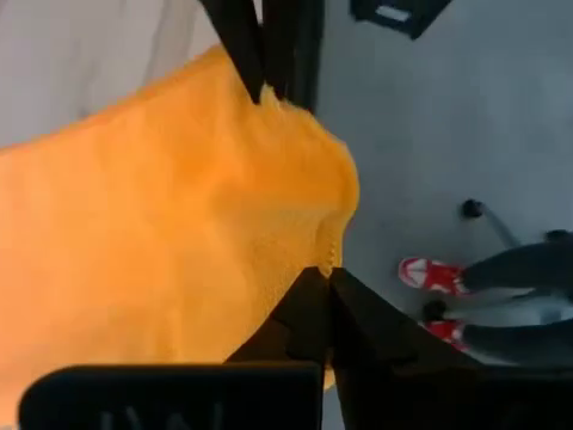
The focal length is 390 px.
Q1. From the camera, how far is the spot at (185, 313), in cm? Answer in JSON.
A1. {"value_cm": 22.3}

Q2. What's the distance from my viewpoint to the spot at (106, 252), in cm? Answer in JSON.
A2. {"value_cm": 22.6}

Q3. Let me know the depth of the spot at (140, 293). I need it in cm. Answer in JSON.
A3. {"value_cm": 22.4}

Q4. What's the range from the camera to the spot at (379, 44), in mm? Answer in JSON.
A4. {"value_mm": 1349}

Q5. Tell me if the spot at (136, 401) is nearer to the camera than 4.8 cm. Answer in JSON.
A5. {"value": true}

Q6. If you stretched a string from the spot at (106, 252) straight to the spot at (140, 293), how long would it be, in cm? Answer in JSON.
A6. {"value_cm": 3.1}

